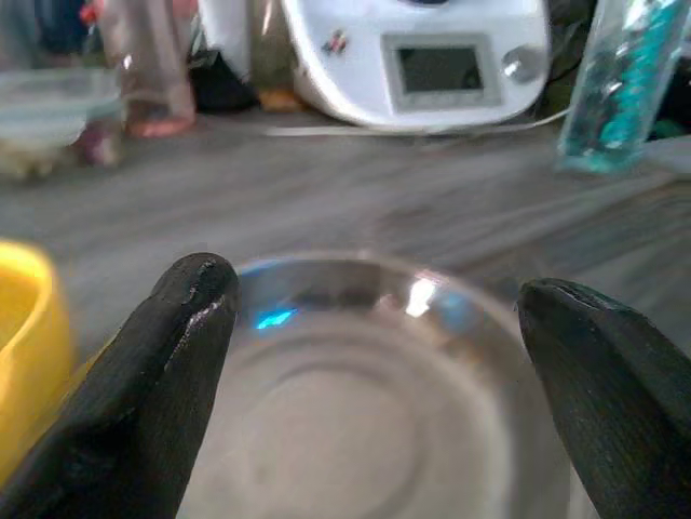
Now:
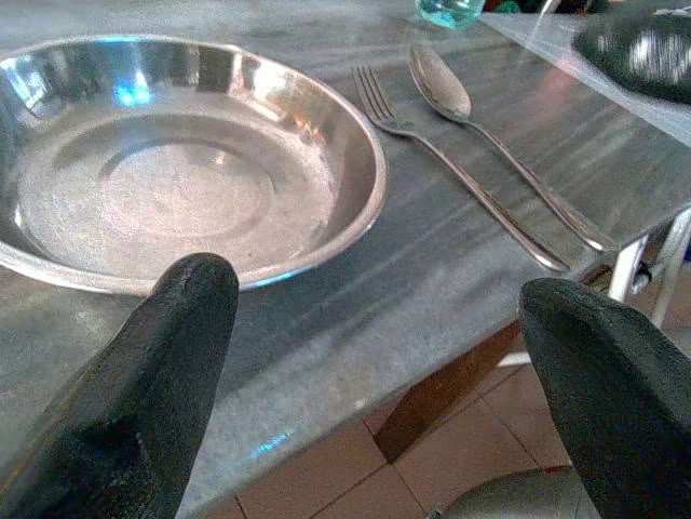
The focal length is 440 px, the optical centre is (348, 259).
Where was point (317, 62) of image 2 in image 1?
[462, 240]
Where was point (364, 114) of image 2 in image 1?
hidden
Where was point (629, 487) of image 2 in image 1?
on the gripper
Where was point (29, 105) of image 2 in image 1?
hidden
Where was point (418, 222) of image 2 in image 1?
hidden
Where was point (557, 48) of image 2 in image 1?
out of view
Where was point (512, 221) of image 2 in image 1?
out of view
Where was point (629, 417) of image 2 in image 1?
on the gripper
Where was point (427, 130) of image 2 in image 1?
hidden
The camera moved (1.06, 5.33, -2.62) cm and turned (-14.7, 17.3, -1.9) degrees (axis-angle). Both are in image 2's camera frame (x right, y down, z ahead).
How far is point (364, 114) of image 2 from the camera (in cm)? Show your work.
Same point in image 1: hidden, so can't triangulate
Estimated depth: about 26.7 cm
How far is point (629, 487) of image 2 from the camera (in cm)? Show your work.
Same point in image 1: it moves with the camera, so can't triangulate
Estimated depth: about 6.6 cm
